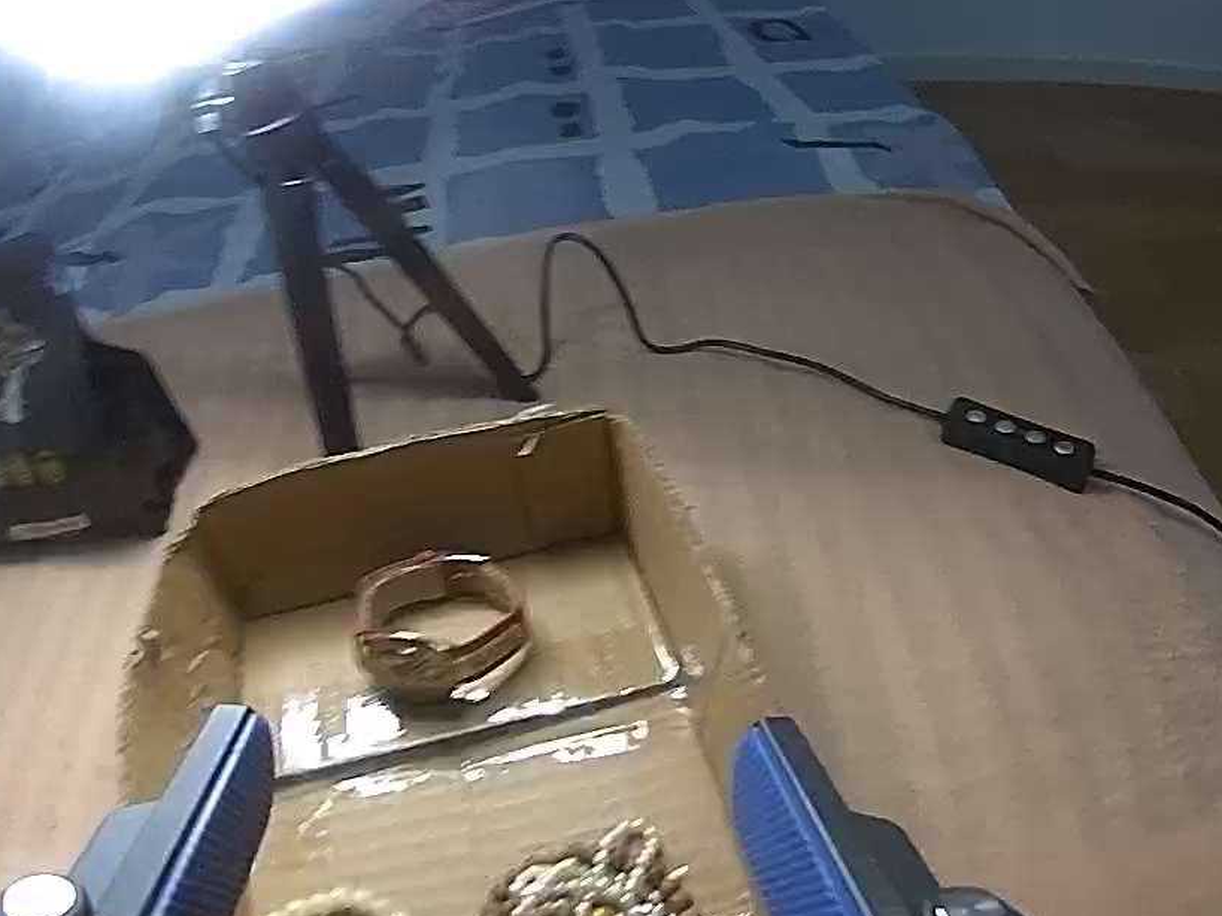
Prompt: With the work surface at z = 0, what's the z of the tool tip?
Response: around 15.4cm

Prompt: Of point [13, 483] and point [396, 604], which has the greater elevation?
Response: point [13, 483]

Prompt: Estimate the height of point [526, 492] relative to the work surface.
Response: around 3.5cm

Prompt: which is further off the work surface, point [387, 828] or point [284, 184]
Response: point [284, 184]

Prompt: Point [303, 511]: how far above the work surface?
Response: around 5.0cm

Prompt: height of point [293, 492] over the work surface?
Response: around 5.8cm

